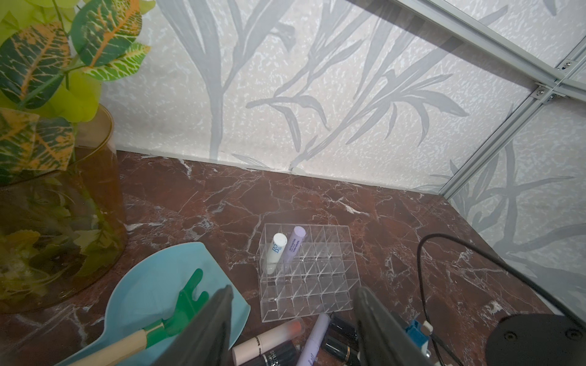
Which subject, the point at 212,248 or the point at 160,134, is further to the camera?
the point at 160,134

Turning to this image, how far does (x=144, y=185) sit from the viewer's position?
0.367 meters

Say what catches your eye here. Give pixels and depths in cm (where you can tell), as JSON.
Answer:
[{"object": "white lipstick", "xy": [276, 253], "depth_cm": 27.0}, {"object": "clear organizer", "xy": [304, 272]}, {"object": "green toy rake", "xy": [187, 301], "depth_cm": 25.2}, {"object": "blue scoop", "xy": [158, 285], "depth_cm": 26.3}]

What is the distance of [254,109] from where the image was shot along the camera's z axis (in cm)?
45.7

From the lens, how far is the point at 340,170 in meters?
0.618

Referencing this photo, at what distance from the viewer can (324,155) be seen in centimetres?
57.3

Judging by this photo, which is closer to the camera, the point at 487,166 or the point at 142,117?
the point at 142,117

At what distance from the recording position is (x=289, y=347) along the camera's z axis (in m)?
0.247

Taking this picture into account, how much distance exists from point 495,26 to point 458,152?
0.336 m

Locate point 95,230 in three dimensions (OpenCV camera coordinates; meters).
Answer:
(-0.218, 0.051, 0.228)

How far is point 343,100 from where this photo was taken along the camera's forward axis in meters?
0.487

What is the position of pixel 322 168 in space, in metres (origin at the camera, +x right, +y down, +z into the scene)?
(0.090, -0.038, 0.599)

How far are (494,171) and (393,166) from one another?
32.3cm

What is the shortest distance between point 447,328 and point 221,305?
44.5 cm

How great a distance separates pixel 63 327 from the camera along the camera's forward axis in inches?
8.35

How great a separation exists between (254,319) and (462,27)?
1.998 feet

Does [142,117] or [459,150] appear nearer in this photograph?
[142,117]

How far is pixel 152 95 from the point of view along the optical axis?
39.9 cm
